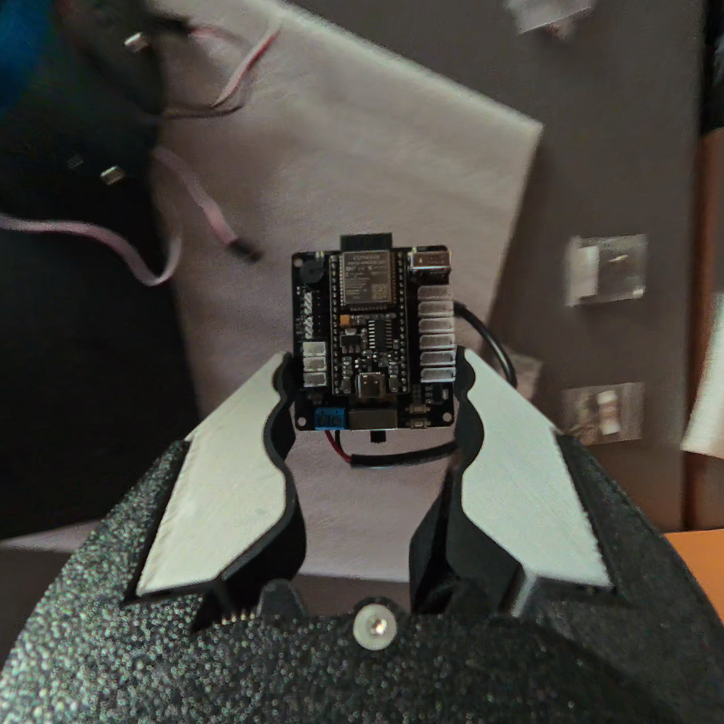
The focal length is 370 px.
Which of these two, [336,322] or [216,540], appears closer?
[216,540]

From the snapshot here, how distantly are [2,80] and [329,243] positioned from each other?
0.123 m

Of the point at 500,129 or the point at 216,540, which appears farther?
the point at 500,129

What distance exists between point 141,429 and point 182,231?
9.8 centimetres

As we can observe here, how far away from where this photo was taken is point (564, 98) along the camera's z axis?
0.740 ft

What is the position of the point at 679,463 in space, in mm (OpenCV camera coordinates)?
(235, 76, 259)

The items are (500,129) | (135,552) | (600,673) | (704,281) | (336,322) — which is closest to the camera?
(600,673)

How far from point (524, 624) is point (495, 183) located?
0.226 m

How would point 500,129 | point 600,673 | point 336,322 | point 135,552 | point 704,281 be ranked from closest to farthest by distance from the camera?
point 600,673 < point 135,552 < point 336,322 < point 500,129 < point 704,281

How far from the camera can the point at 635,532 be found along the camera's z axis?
2.51 inches

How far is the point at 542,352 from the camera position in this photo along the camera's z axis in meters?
0.233

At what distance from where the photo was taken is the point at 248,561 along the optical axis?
0.063 meters

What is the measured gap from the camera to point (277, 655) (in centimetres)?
4.6

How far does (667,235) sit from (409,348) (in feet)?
0.760

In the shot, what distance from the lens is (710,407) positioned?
0.816 feet

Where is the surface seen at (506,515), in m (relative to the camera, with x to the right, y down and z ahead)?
(0.028, 0.030, 0.068)

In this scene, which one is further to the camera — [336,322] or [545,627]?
[336,322]

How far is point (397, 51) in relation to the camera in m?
0.207

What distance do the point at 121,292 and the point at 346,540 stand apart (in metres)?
0.174

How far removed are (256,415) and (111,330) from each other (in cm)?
12.3

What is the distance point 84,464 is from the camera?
0.180 metres

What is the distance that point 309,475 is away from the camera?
0.208m

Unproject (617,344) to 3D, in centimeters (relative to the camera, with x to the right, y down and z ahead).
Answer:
(17.1, -1.1, 24.3)
